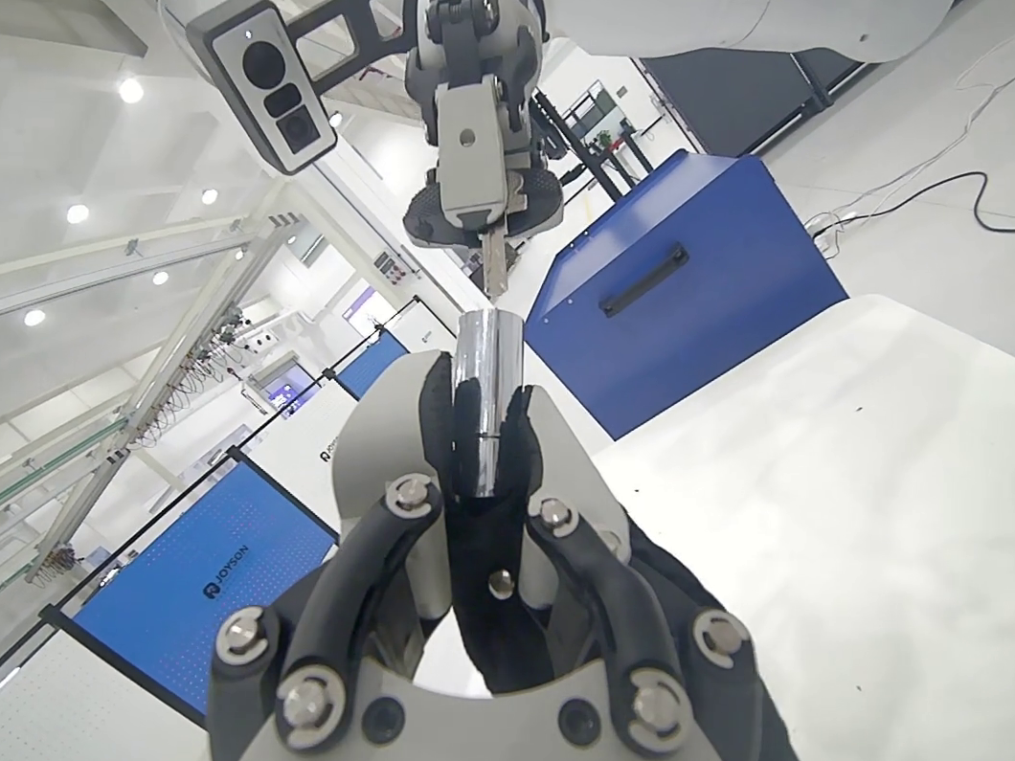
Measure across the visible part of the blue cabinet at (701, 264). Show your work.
True span: about 39.7 cm
Opposite edges: (550, 364), (790, 207)
Apparent span = sqrt((790 - 550)^2 + (364 - 207)^2) = 287 px
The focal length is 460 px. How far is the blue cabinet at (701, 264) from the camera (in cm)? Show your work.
Depth = focal length * true span / apparent span = 460 * 39.7 / 287 = 63.6 cm
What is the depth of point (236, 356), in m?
5.963
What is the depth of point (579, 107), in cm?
500.8
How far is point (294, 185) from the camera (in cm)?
531.3
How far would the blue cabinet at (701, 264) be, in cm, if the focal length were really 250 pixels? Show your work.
Depth = focal length * true span / apparent span = 250 * 39.7 / 287 = 34.6 cm
